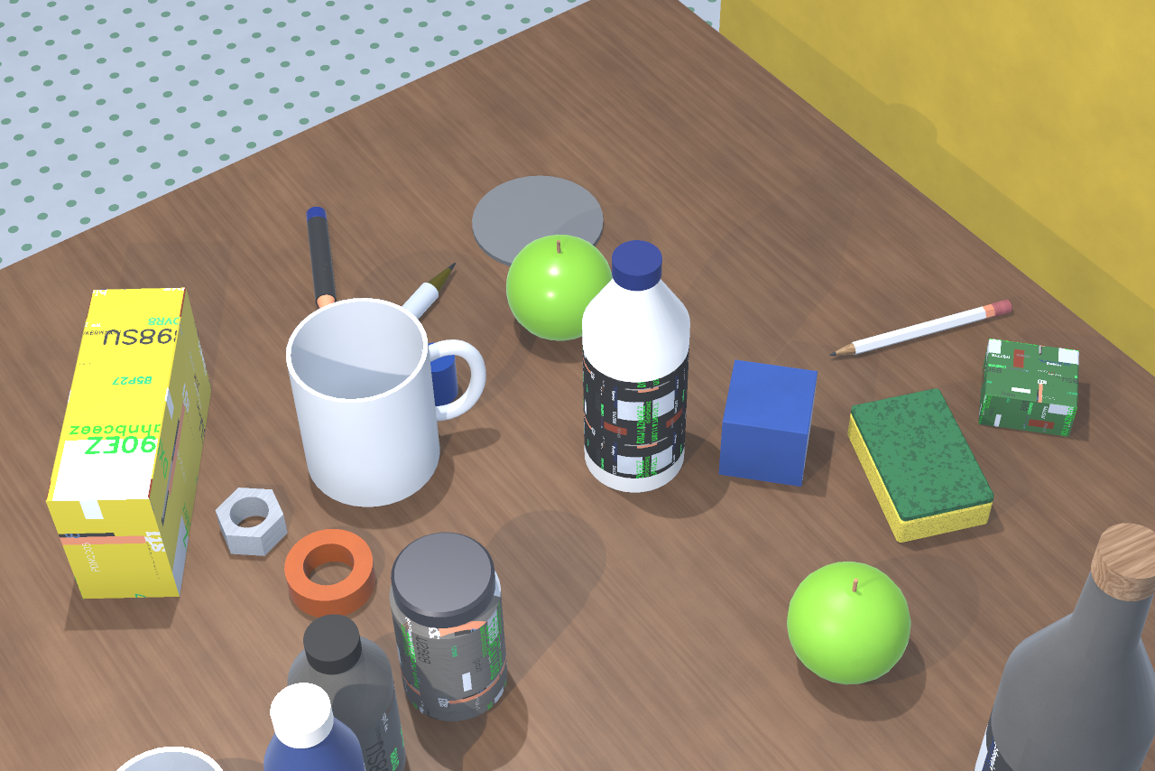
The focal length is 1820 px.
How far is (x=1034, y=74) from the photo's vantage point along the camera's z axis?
53.81 inches

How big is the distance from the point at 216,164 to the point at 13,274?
143.7 cm

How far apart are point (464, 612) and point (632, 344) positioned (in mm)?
202

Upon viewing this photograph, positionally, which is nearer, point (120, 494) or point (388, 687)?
point (388, 687)

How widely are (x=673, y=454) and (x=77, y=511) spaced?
376 millimetres

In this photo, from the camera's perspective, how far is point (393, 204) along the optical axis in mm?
1386

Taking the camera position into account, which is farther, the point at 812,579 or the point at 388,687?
the point at 812,579

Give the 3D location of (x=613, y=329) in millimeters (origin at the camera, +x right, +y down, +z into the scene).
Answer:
(22, -34, 1101)

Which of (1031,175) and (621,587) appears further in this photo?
(1031,175)

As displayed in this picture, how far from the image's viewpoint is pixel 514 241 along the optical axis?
135.2cm

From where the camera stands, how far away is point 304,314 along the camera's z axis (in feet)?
4.301

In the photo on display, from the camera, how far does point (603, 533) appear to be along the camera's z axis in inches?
46.37

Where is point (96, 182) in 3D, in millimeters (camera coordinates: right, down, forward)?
(-721, -303, 2728)

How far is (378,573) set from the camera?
3.803 ft

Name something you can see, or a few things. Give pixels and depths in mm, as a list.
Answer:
- bottle (635, 374): 1111 mm
- pencil (926, 329): 1281 mm

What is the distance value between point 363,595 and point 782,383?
303mm

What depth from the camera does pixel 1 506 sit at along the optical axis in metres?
1.200

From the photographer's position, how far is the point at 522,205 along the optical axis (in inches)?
54.23
